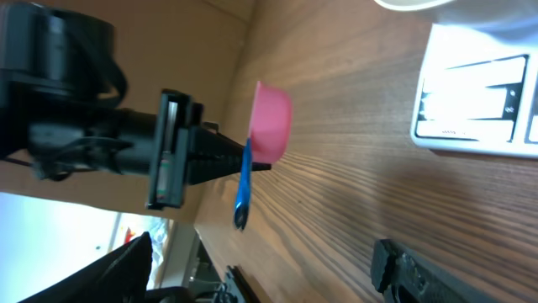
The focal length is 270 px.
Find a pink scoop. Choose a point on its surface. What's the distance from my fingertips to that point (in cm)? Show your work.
Where the fingertips would meet: at (265, 251), depth ≈ 9.5 cm
Pink scoop: at (270, 130), depth ≈ 22.7 cm
Forward = object depth − fingertip depth = 22.7 − 9.5 = 13.2 cm
Right of the fingertips ≈ 0.4 cm
Down from the fingertips ≈ -5.2 cm
Total distance = √(forward² + right² + down²) = √(13.2² + 0.4² + (-5.2)²) = 14.2 cm
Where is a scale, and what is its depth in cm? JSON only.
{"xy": [475, 113], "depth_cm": 18.8}
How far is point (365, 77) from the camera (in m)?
0.33
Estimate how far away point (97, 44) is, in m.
0.21
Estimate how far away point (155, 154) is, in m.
0.22
